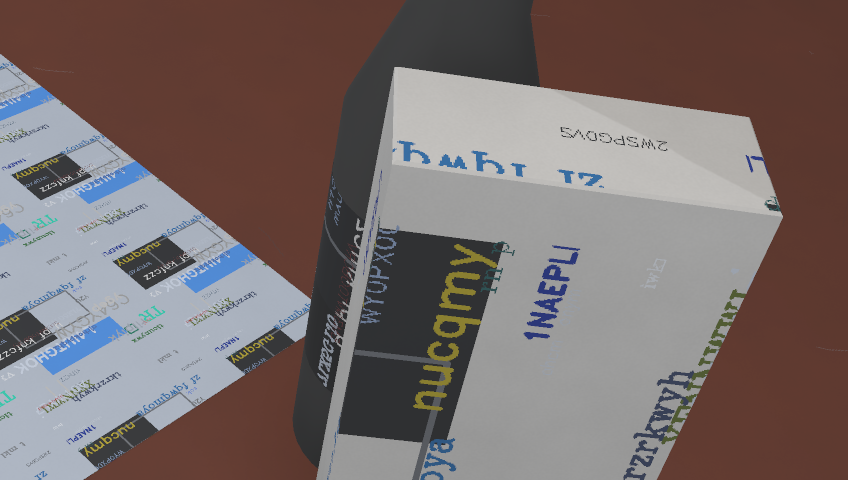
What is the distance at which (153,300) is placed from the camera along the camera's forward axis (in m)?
0.477

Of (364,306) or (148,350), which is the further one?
(148,350)

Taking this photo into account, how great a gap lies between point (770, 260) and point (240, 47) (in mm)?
272

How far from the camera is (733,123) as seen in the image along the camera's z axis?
31.8cm

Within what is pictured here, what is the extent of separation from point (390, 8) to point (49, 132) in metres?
0.206

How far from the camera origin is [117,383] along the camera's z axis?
0.444 metres

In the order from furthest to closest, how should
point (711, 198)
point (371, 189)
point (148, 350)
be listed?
1. point (148, 350)
2. point (371, 189)
3. point (711, 198)

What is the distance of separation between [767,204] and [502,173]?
64 millimetres

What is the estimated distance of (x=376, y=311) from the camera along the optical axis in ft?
1.029

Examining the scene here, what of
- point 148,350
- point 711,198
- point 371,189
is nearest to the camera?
point 711,198

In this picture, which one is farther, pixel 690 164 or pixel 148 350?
pixel 148 350

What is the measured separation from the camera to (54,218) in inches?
19.73

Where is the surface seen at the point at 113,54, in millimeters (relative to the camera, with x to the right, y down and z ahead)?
(-147, -88, 591)

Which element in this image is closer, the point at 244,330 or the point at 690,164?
the point at 690,164

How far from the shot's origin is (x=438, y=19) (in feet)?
1.063

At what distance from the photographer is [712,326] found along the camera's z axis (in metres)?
0.318

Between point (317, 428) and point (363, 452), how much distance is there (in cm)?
7.3

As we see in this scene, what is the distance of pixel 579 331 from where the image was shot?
0.319 metres

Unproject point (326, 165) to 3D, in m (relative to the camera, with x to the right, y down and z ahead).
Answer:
(-0.044, -0.033, 0.557)

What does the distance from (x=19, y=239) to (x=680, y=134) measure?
0.286 m

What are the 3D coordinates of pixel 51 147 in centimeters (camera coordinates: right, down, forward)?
(-15.9, -4.0, 53.3)

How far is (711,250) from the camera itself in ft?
0.986

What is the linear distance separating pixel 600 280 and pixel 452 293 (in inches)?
1.44
